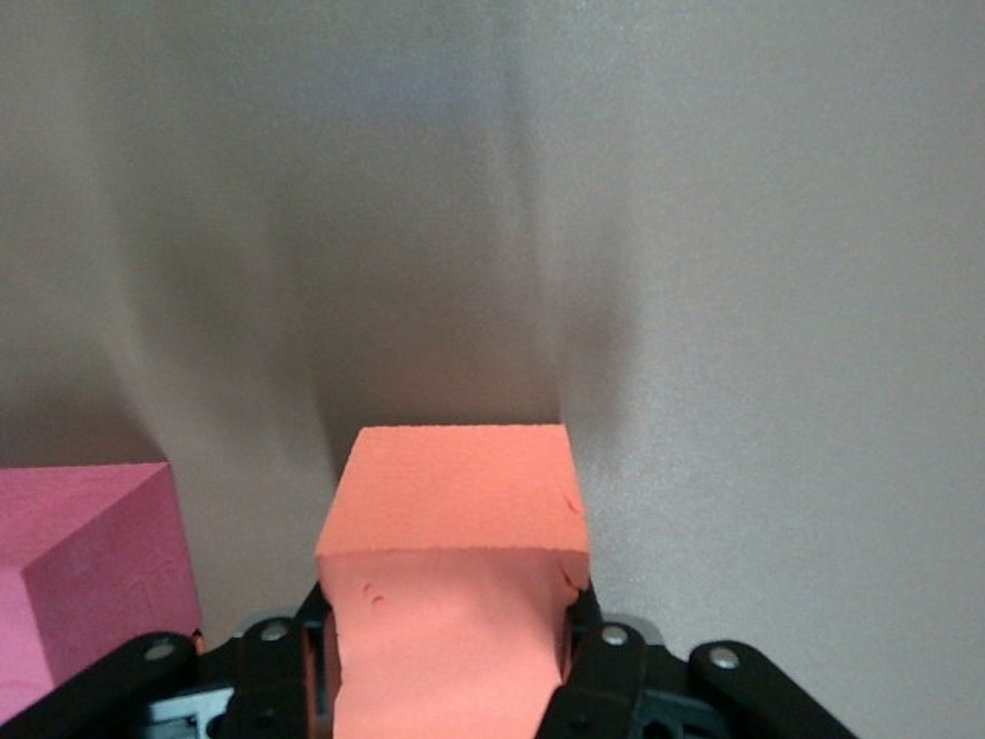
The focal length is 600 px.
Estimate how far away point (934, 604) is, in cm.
18.9
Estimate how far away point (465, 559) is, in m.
0.12
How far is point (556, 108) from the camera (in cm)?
15.6
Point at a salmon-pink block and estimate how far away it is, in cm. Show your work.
Location: (453, 553)
Opposite edges: (320, 581), (587, 581)
Size in the image = 587 - 320 = 267 px
True size ≈ 5.5 cm
Distance = focal length × true size / size in the image = 600 × 5.5 / 267 = 12.4 cm
